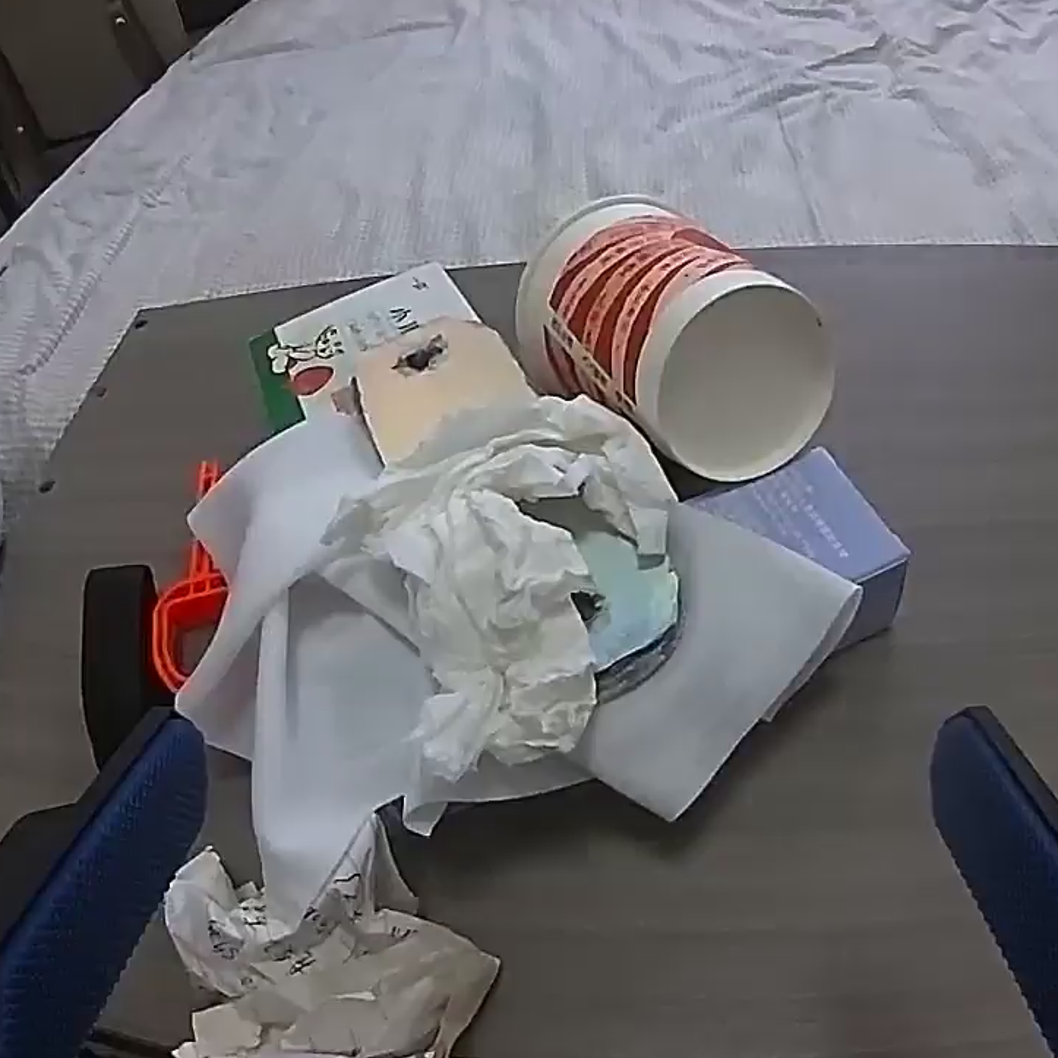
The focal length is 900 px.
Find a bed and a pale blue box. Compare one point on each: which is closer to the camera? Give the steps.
Bed: at (640, 79), depth ≈ 72.1 cm
Pale blue box: at (845, 533), depth ≈ 21.7 cm
Depths: 21.7 < 72.1
Closer to the camera: pale blue box
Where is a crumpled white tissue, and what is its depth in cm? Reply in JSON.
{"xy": [523, 606], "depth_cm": 18.0}
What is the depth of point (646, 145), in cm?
63.0
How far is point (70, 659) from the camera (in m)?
0.265
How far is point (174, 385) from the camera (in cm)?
35.8
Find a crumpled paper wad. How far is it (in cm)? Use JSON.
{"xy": [332, 1001], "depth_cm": 15.0}
